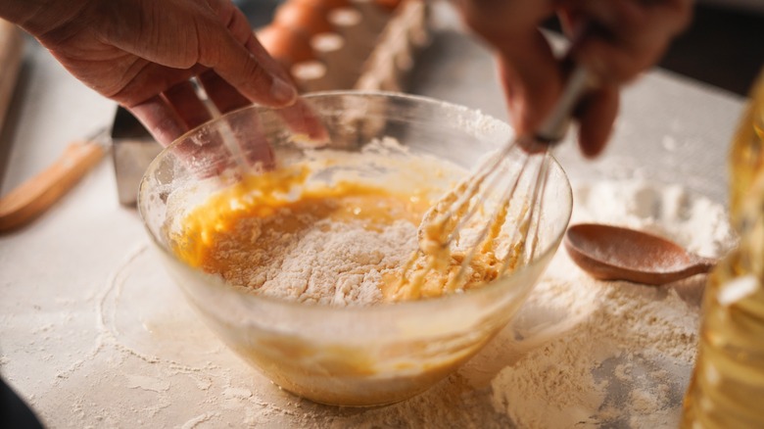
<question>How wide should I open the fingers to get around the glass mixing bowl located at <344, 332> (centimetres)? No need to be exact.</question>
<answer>20</answer>
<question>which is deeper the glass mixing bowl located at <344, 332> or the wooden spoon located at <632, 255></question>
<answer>wooden spoon</answer>
